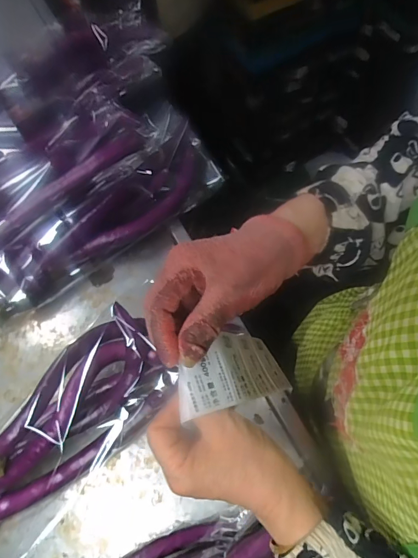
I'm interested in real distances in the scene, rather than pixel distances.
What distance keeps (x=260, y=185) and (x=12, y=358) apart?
3.842 feet

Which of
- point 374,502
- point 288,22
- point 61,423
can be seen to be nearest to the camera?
point 374,502

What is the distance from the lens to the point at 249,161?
1.424 m

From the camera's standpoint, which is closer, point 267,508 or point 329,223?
point 267,508

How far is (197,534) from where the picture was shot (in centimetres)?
37.6

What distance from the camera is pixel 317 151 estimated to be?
1452 millimetres

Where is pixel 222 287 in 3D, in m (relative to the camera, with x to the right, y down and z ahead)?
(0.009, 0.008, 0.279)

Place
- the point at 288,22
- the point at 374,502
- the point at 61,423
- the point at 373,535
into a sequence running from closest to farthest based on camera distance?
the point at 373,535 < the point at 374,502 < the point at 61,423 < the point at 288,22

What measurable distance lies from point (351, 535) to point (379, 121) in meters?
1.442

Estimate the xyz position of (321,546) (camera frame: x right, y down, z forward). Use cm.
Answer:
(7.2, 17.3, 23.8)

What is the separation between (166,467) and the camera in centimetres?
26.4

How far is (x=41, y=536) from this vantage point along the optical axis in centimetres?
40.3

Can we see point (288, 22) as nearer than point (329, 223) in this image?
No

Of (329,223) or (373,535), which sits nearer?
(373,535)

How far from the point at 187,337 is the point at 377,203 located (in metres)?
0.178

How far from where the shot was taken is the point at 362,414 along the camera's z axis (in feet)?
0.914

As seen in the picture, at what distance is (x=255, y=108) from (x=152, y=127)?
754mm

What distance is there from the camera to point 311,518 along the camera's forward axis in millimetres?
246

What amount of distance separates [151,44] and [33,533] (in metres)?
0.686

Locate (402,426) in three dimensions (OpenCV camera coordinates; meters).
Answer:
(0.099, 0.077, 0.196)

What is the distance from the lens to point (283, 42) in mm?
1094

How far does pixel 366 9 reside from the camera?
3.546 ft

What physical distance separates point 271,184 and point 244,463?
1337 mm
